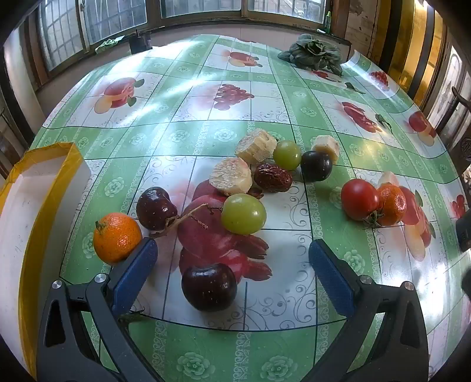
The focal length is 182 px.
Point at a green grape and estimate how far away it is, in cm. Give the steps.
Position in the image: (243, 213)
Edges: (221, 211), (266, 218)
Size in the image = √((266 - 221)² + (218 - 211)²) = 46 px
Physical size ≈ 2.8 cm
Distance = focal length · physical size / size in the image = 182 · 2.8 / 46 = 11.1 cm
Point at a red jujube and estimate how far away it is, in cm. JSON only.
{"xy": [273, 177], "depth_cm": 13.1}
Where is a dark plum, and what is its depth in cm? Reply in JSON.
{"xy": [209, 286], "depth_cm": 8.1}
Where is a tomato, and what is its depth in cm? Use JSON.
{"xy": [359, 199], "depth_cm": 11.0}
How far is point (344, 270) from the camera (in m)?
0.07
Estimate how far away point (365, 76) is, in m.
0.34
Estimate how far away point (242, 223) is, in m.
0.11
